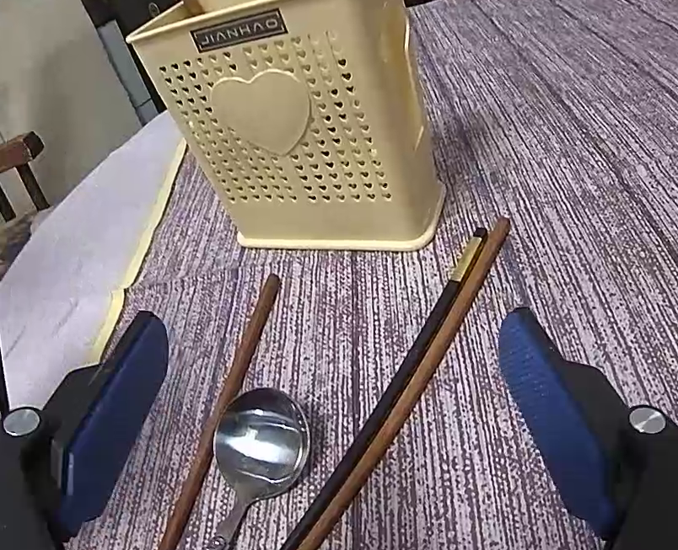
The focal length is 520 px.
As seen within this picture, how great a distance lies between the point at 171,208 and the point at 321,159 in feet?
0.633

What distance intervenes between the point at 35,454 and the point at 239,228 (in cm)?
26.7

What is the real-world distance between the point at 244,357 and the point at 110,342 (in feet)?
0.347

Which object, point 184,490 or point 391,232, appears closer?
point 184,490

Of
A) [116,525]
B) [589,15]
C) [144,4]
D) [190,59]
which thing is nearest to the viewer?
[116,525]

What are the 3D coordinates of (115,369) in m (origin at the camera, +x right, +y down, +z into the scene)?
(-0.044, 0.020, 0.095)

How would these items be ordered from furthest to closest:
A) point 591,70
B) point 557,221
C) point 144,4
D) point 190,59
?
point 144,4 > point 591,70 > point 557,221 > point 190,59

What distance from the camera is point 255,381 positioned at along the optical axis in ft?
0.840

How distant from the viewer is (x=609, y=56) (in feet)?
1.226

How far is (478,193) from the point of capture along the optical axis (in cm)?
30.7

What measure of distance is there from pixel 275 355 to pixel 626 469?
207 millimetres

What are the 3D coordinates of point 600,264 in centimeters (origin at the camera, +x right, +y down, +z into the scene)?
(13.0, -0.1, 23.7)

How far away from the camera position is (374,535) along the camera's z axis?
0.182 meters

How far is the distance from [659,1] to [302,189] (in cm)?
45.2

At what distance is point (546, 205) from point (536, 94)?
13.6cm

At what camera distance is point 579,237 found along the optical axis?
25.5 cm

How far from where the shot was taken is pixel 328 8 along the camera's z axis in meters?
0.195

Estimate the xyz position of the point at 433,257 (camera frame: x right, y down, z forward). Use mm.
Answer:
(52, -9, 281)

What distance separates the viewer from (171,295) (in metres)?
0.326

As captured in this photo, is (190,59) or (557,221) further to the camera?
(557,221)

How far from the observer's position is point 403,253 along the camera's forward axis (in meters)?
0.291

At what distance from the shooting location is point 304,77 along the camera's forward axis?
226 mm

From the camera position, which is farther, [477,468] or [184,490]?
[184,490]
